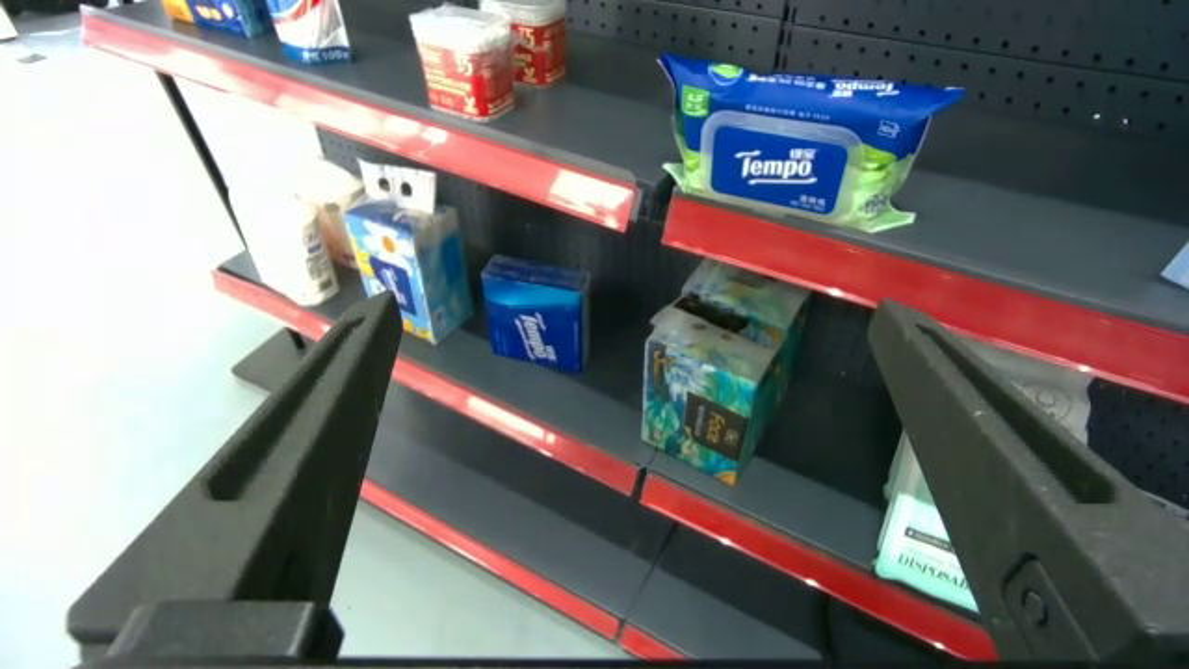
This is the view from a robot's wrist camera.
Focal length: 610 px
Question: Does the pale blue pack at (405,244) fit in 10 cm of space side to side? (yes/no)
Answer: no

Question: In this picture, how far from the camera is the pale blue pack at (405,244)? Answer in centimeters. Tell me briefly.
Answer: Looks like 85.6 cm.

